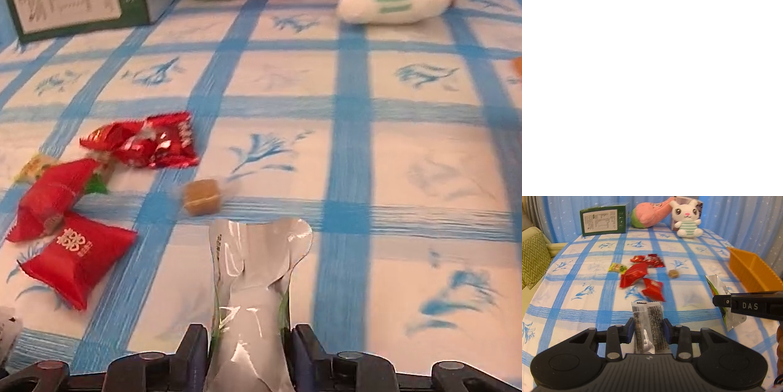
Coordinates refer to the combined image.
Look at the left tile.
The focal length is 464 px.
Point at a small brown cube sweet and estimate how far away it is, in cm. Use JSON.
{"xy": [202, 195], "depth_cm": 28.5}
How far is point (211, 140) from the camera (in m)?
0.34
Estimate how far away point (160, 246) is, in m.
0.27
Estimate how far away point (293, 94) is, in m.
0.36
